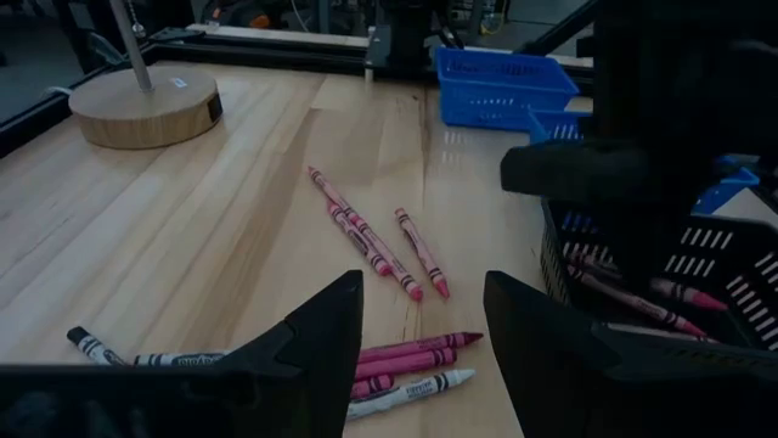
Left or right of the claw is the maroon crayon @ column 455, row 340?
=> right
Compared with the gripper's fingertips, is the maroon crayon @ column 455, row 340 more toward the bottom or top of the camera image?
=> bottom
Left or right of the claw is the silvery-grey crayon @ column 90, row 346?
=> left
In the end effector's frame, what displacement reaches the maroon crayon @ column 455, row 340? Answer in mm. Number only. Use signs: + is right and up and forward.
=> (27, -90, 100)
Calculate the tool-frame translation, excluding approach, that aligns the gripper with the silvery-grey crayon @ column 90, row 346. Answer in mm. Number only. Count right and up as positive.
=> (-178, -83)
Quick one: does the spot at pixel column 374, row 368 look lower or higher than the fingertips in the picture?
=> lower
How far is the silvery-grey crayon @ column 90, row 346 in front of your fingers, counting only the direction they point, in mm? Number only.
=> 83
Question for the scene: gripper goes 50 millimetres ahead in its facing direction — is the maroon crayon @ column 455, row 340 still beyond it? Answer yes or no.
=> yes
